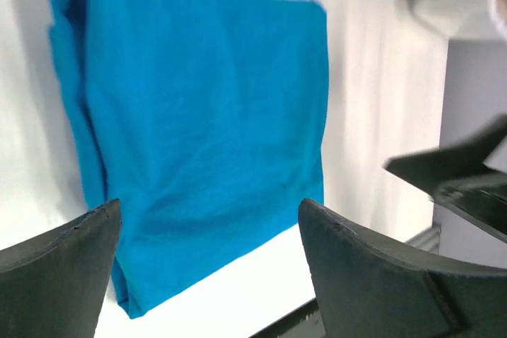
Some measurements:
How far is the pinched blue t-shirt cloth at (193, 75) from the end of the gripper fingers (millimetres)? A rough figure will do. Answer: 109
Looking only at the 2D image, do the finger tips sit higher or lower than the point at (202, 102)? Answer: lower
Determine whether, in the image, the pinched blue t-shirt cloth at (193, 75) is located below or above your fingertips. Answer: above
